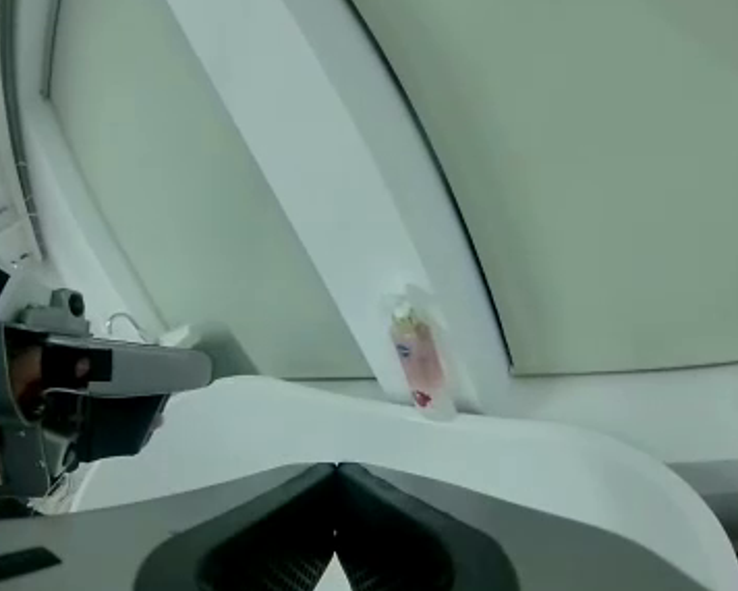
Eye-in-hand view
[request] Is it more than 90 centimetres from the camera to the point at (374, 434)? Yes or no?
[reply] No
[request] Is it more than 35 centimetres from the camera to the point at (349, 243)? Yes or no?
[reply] Yes
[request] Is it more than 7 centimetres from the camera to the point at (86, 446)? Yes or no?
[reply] Yes
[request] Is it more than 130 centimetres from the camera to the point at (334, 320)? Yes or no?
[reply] No
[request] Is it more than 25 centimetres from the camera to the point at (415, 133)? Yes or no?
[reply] Yes
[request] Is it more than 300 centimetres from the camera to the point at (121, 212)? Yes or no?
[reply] No
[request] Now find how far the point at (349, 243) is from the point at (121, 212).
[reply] 160.6 centimetres
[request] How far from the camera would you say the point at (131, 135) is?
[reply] 97.9 centimetres
